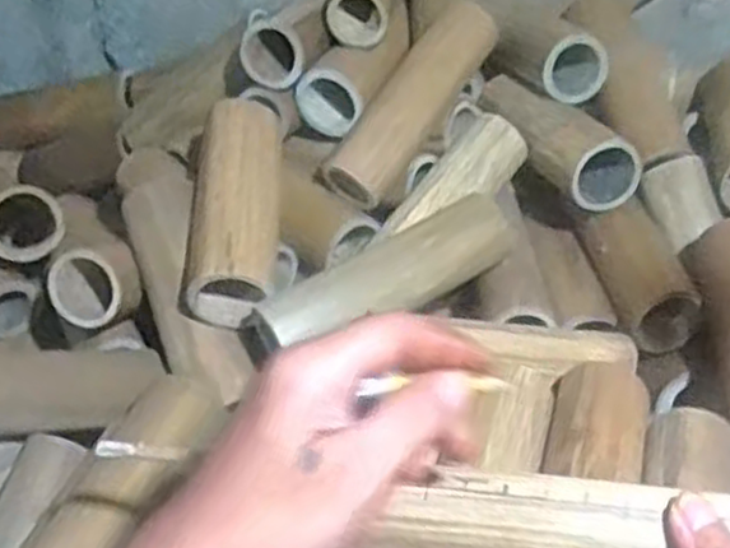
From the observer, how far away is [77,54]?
1.06 metres

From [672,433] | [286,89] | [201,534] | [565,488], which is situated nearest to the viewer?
[201,534]

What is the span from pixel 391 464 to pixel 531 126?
18.07 inches

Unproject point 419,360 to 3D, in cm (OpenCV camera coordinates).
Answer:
(2.1, 3.3, 35.6)

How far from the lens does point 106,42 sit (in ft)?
3.44

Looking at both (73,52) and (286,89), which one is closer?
(286,89)

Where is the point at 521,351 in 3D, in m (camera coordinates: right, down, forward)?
(0.096, 0.047, 0.566)

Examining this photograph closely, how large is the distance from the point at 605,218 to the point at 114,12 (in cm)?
62.4

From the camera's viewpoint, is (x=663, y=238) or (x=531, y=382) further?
(x=663, y=238)

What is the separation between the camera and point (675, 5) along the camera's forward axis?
86.8 centimetres

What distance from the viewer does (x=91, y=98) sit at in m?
1.04

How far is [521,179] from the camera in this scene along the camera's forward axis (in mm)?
759

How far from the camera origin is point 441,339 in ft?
1.17

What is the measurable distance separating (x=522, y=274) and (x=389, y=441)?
15.23 inches

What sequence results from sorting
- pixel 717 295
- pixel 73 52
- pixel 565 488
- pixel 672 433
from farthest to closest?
pixel 73 52 > pixel 717 295 > pixel 672 433 > pixel 565 488

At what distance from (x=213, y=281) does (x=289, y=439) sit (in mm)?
298

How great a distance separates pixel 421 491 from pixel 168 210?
36.9 cm

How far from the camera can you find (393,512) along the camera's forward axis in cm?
39.6

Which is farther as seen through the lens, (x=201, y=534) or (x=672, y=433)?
(x=672, y=433)

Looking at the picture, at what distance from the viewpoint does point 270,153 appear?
0.71 m

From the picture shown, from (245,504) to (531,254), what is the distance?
43.8 centimetres

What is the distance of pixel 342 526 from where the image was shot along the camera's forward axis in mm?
326

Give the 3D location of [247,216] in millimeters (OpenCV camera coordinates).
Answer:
(-79, -39, 644)
